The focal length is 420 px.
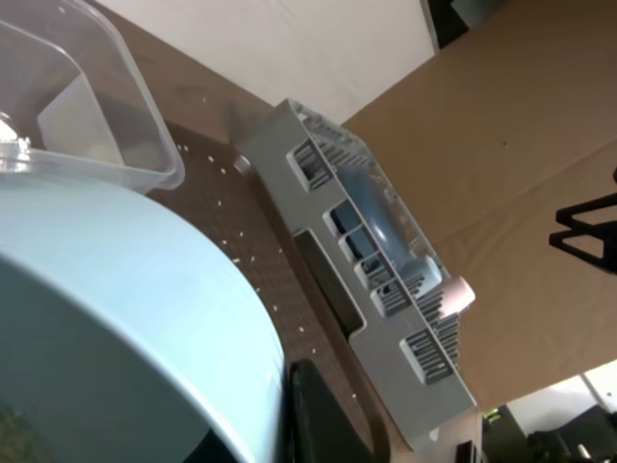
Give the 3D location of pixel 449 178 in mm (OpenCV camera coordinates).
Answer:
(350, -134, 1068)

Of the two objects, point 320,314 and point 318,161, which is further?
point 318,161

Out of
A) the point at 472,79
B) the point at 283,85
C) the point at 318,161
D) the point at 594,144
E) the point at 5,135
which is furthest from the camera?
the point at 472,79

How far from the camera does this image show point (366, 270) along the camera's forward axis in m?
0.550

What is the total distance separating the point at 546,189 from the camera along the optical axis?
0.986m

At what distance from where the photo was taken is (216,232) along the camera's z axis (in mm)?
418

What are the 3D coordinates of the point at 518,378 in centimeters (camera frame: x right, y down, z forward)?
(49.5, 34.8, 101.0)

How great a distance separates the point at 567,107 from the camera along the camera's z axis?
97.1 centimetres

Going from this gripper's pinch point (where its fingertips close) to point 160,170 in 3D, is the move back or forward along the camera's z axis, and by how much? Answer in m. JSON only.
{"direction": "forward", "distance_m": 0.132}

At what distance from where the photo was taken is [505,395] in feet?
3.352

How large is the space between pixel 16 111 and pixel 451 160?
978 millimetres

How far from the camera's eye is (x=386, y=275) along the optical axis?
54.0 centimetres

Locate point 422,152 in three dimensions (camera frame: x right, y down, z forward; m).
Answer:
(0.290, -0.203, 1.093)

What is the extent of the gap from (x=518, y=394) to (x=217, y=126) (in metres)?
0.926

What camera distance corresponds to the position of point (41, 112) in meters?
0.265

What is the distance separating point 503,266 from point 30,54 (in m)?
1.022

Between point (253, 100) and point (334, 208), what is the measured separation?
361 mm

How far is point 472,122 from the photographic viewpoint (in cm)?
104.7

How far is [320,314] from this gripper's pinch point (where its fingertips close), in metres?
0.429

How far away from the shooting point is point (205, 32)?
61.3 cm

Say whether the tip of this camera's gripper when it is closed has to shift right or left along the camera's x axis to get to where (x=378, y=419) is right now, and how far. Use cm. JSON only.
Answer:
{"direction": "right", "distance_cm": 8.6}

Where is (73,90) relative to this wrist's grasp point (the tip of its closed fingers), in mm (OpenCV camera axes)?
(-143, -124, 161)

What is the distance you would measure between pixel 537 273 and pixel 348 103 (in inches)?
24.01

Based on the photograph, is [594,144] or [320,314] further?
[594,144]

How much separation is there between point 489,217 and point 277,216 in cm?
67.6

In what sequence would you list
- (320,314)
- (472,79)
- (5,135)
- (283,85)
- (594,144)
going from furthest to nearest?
1. (472,79)
2. (594,144)
3. (283,85)
4. (320,314)
5. (5,135)

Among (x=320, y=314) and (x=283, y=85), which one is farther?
(x=283, y=85)
